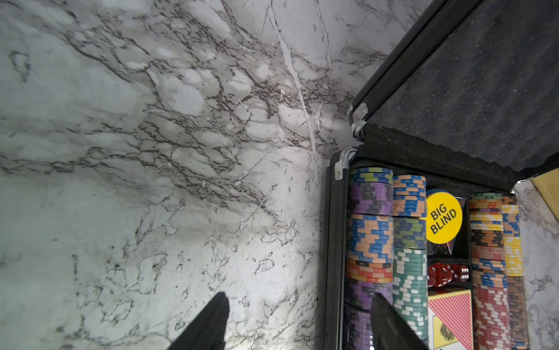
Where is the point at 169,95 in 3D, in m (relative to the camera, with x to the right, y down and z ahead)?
(-0.074, -0.051, 0.154)

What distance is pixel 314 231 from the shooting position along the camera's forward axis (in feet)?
0.615

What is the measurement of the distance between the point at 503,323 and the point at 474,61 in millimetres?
251

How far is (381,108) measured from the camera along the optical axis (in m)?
0.148

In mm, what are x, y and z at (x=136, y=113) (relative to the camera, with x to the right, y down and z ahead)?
(-91, -37, 146)

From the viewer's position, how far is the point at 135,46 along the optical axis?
14.9cm

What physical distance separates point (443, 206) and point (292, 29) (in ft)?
0.677

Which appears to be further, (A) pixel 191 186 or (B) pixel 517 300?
(B) pixel 517 300

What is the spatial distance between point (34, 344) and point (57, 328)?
1.0cm

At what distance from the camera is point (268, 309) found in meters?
0.166

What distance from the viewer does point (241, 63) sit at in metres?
0.177

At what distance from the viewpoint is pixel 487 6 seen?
94 millimetres

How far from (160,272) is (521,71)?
0.258m

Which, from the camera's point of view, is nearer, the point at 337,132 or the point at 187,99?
the point at 187,99

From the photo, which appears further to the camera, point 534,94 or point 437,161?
point 437,161

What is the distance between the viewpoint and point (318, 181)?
19.3cm

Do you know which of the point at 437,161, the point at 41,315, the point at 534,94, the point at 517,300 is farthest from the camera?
the point at 517,300

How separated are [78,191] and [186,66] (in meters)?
0.099

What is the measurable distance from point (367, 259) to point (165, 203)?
0.145 m

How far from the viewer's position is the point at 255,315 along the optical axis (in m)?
0.162

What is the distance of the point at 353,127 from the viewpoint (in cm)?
16.2

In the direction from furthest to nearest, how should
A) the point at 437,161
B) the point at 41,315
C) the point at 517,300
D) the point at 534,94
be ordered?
the point at 517,300 → the point at 437,161 → the point at 534,94 → the point at 41,315

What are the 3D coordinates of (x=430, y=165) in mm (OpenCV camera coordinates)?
(139, -8, 192)
